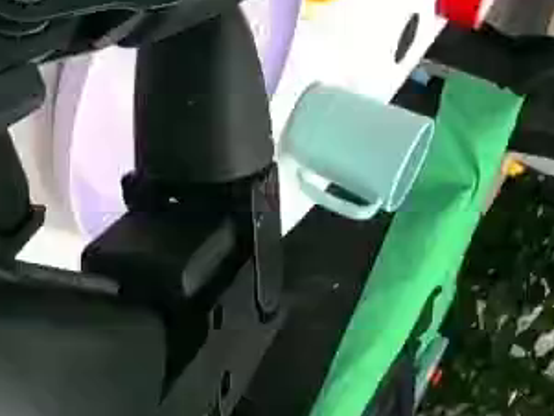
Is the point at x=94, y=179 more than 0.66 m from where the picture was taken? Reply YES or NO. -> NO
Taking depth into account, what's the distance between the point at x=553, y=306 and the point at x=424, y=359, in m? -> around 3.196 m
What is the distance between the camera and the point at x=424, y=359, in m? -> around 1.589 m
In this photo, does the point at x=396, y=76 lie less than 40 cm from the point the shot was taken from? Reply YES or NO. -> NO
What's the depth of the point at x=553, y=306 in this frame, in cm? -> around 450.2 cm
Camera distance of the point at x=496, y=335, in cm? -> around 455.6 cm
